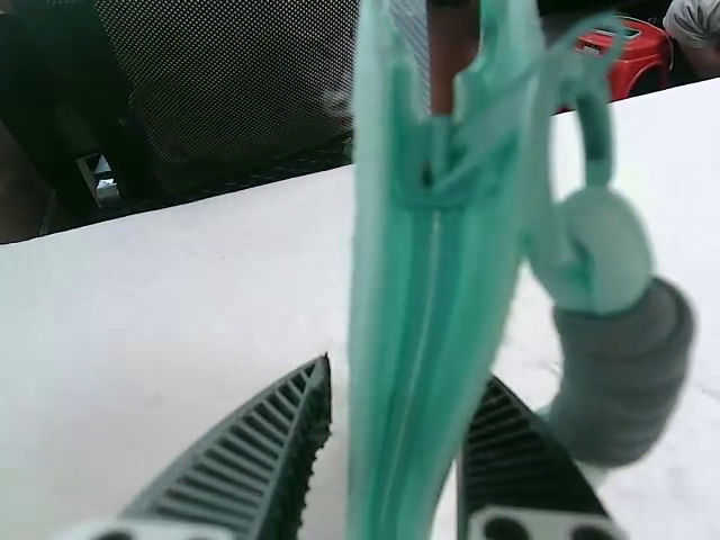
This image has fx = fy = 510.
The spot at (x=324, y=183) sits 0.422 m from the camera.
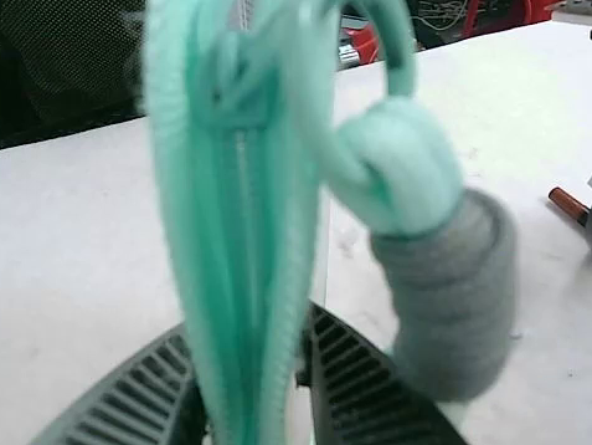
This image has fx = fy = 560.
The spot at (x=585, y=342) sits 0.274 m from the camera.
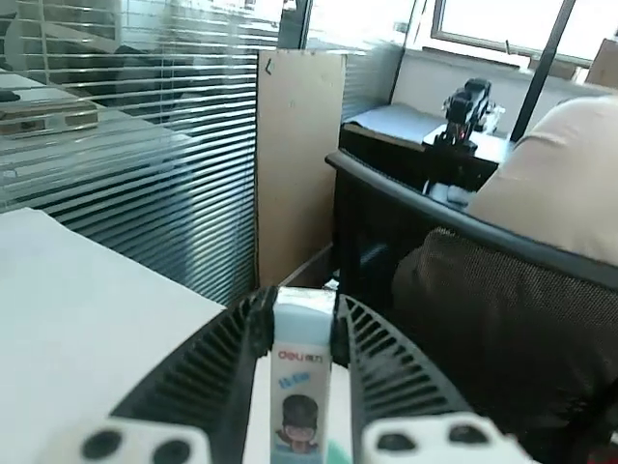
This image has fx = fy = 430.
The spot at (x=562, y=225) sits 0.552 m from the camera.
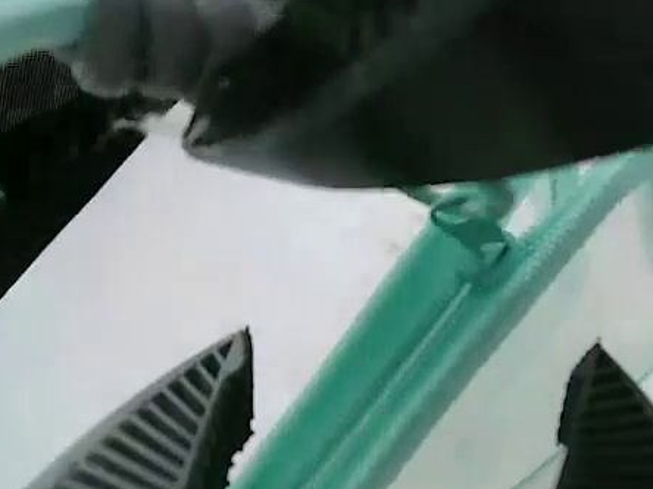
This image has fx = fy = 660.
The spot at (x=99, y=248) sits 0.533 m from the camera.
